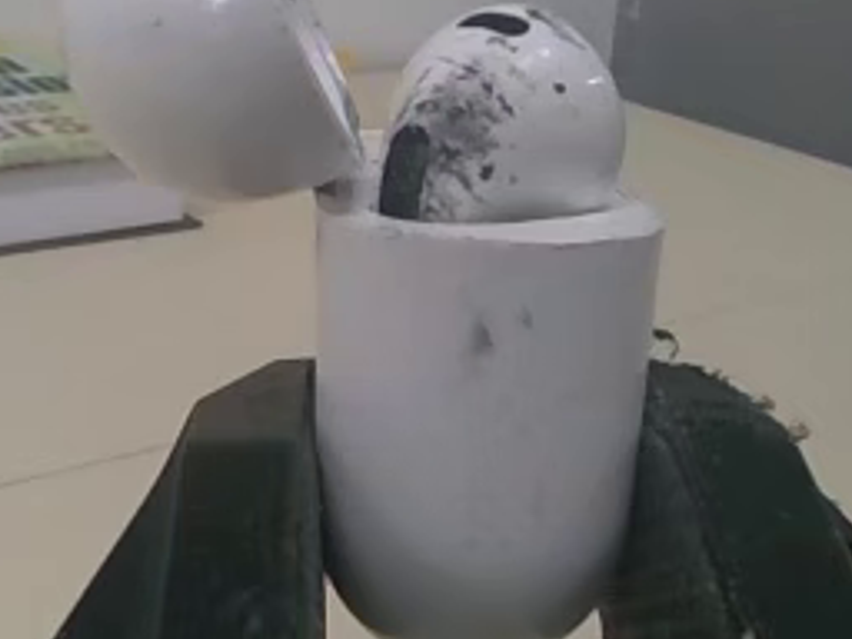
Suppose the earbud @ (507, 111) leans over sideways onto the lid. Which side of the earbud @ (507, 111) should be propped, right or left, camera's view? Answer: left
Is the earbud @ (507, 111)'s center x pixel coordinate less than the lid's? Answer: no
